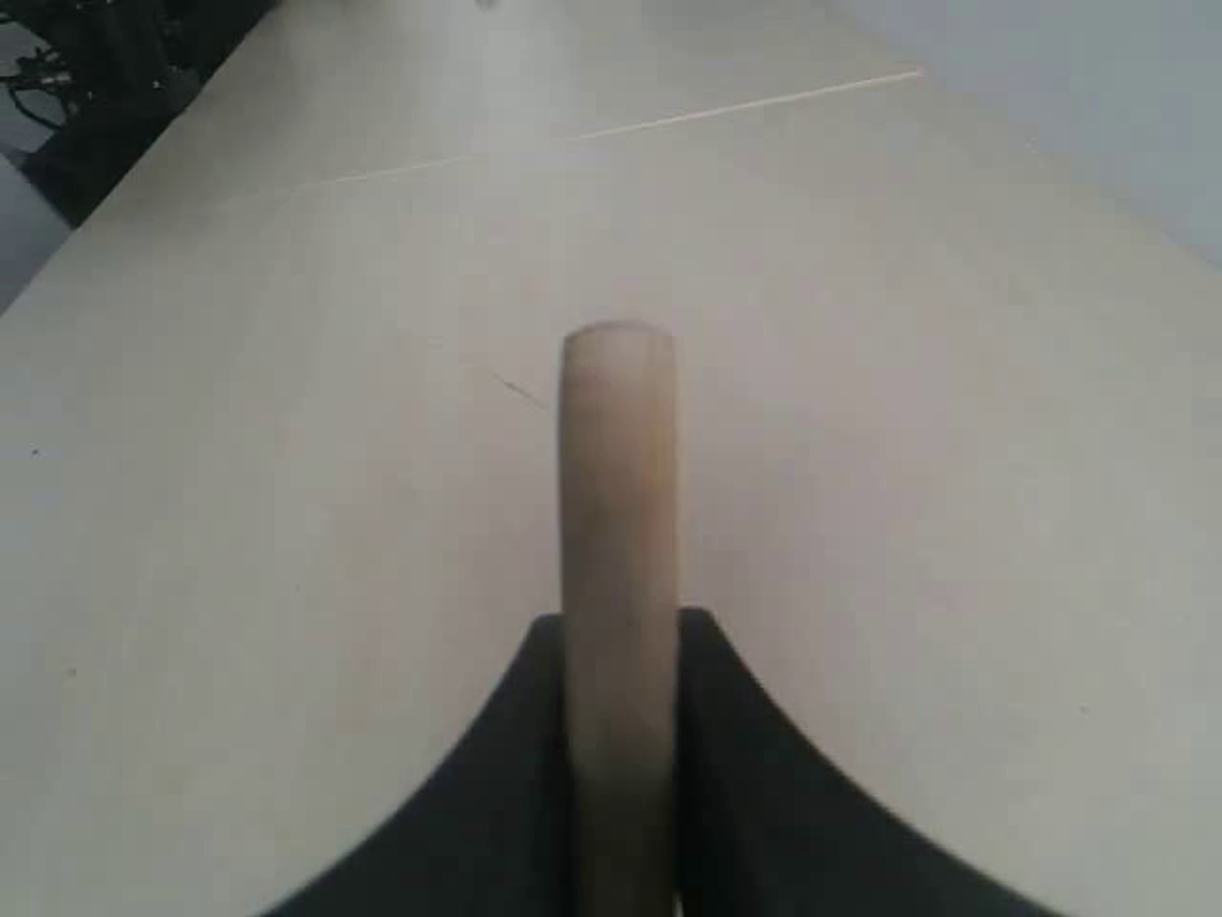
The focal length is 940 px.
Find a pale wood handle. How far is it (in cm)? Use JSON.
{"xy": [617, 377], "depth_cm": 8.1}
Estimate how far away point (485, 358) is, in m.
0.500
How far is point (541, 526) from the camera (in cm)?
38.4
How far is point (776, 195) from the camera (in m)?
0.610
